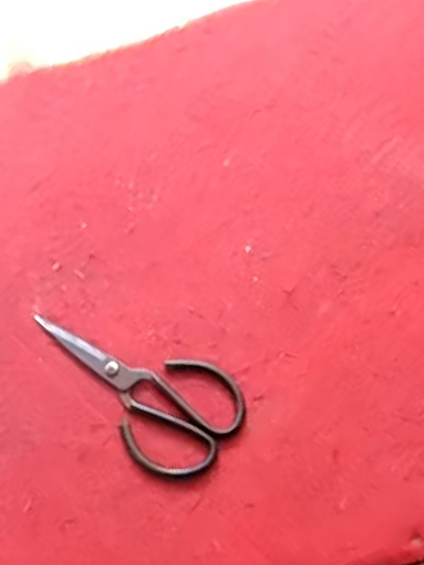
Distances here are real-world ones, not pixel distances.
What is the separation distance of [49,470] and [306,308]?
288 mm

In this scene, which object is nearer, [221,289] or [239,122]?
[221,289]

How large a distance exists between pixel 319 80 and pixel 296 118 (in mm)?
65

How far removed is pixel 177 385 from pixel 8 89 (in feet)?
1.423

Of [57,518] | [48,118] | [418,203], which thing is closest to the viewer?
[57,518]

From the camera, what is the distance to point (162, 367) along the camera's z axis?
2.286ft

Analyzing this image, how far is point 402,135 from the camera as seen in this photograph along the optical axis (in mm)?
846

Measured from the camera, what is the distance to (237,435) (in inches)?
25.96

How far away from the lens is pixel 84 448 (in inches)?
26.15

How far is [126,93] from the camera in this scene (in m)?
0.891

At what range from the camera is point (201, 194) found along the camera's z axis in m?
0.805

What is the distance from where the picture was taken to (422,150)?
0.833 metres

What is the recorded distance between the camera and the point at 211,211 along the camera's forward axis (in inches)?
31.20

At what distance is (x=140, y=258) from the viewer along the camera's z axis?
767 mm

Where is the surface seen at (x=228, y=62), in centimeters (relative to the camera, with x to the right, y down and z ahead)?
(1.9, -25.9, 90.9)

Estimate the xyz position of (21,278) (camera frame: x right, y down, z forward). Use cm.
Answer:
(-19.7, -0.3, 76.7)

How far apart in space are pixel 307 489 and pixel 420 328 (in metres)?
0.193

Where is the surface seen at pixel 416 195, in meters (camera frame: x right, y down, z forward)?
(0.216, -0.090, 0.796)

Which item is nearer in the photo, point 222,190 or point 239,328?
point 239,328

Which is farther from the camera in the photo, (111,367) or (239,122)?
(239,122)

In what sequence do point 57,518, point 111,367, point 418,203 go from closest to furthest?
point 57,518, point 111,367, point 418,203

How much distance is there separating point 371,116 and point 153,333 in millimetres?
361

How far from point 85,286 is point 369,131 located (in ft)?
1.182
